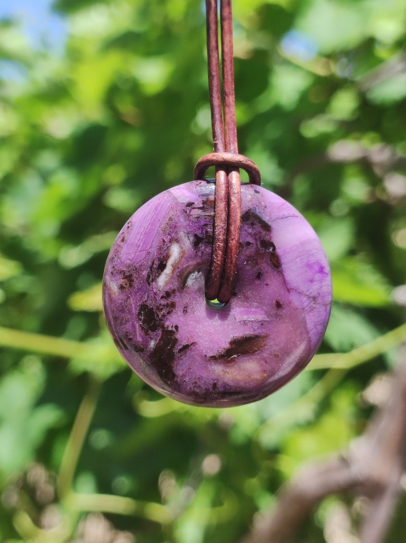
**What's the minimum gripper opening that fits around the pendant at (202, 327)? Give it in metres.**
about 0.040 m

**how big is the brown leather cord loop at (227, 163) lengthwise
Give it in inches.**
about 0.4 in

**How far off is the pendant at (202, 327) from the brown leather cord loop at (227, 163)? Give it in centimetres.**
about 2.9 cm

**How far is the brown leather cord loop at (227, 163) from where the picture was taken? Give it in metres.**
about 0.131 m

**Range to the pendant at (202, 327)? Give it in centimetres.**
about 12.9 cm

